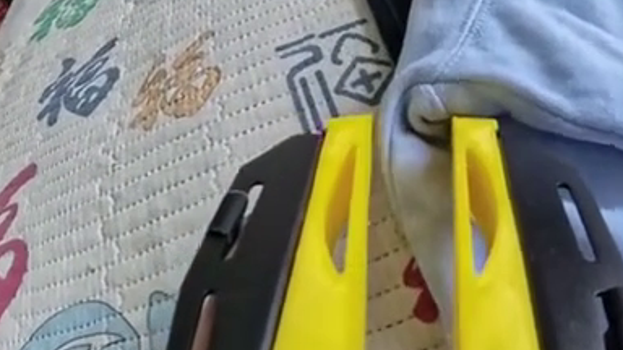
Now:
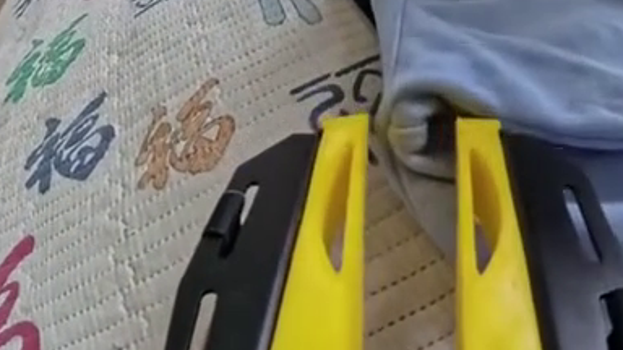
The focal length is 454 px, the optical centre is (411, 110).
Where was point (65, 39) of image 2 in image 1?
out of view
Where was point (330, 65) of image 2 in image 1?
[317, 26]
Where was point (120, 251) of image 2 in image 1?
[106, 183]
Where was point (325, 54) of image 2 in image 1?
[315, 15]
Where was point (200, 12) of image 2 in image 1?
out of view
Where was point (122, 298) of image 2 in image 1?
[101, 225]
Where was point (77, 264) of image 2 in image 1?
[68, 192]
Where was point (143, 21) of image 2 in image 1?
out of view
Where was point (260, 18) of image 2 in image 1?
out of view
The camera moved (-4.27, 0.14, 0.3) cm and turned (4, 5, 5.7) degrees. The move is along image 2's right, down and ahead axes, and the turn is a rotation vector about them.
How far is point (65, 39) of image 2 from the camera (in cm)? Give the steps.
Same point in image 1: out of view, so can't triangulate
Estimated depth: about 43.3 cm
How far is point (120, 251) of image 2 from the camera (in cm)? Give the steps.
Same point in image 1: (106, 183)
Lens distortion: too large to triangulate
Estimated depth: about 24.0 cm
